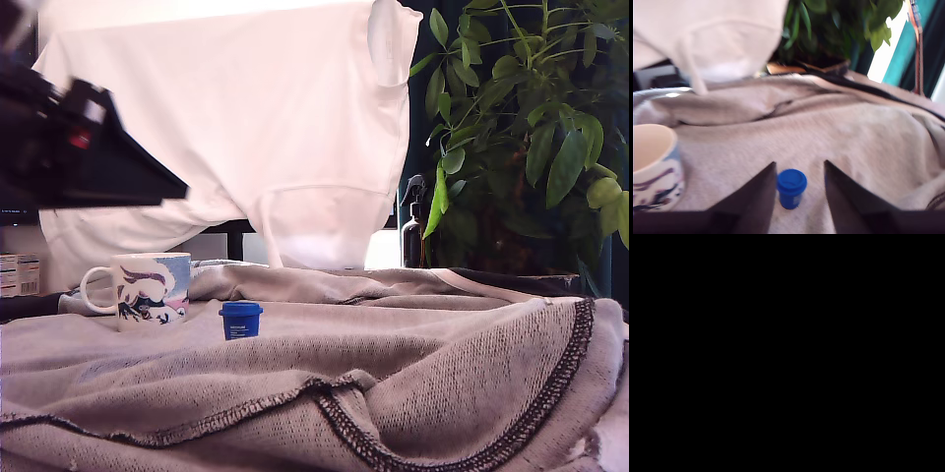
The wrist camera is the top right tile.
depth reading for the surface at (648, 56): 36.0 centimeters.
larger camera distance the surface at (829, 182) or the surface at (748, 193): The surface at (829, 182).
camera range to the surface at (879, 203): 8.3 centimeters.
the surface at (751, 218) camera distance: 8.6 centimeters.
